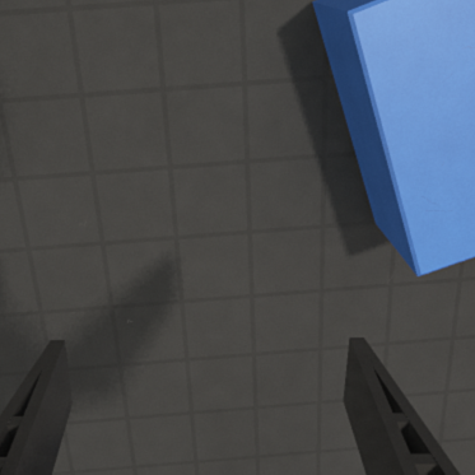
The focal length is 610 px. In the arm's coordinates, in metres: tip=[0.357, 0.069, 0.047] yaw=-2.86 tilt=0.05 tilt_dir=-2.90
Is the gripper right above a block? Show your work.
Block: at (423, 119)
Spot straight below the gripper: (190, 179)
Gap right in the picture ≈ 0.077 m
Gap up in the picture ≈ 0.037 m
Picture right, in the arm's axes = (cos(yaw), sin(yaw)) = (cos(-2.86), sin(-2.86)) = (-0.961, -0.278)
Picture up, in the arm's axes = (-sin(yaw), cos(yaw)) = (0.278, -0.961)
Move = gap right × picture right + gap up × picture up = 0.077 × (-0.961, -0.278) + 0.037 × (0.278, -0.961) = (-0.064, -0.057) m
Goal = tip + move = (0.357, 0.069) + (-0.064, -0.057) = (0.293, 0.012) m
Length of the move = √((-0.064)² + (-0.057)²) = 0.086 m
Lined up (within 0.02 m)? 0.086 ≥ 0.02, so no
